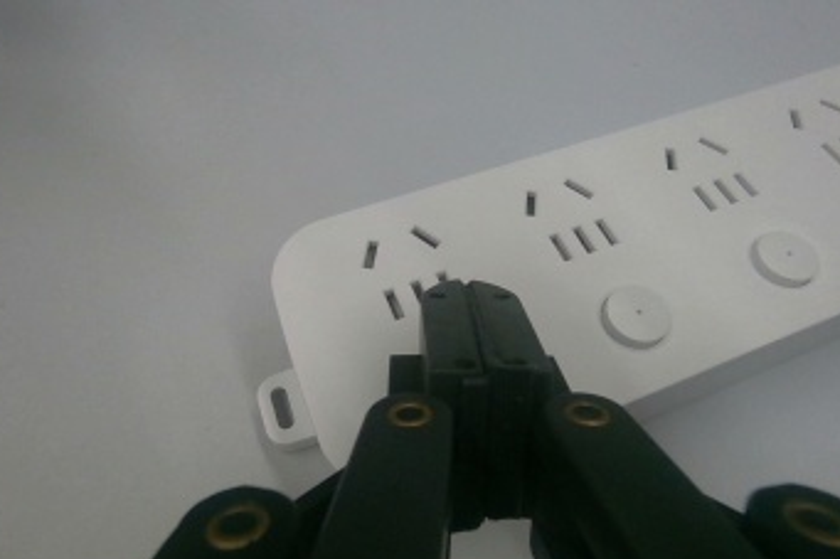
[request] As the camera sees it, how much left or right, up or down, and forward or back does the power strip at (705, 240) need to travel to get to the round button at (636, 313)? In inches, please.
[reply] 0.9 inches to the left, then 0.7 inches down, then 0.5 inches back.
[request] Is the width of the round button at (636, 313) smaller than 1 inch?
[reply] Yes.
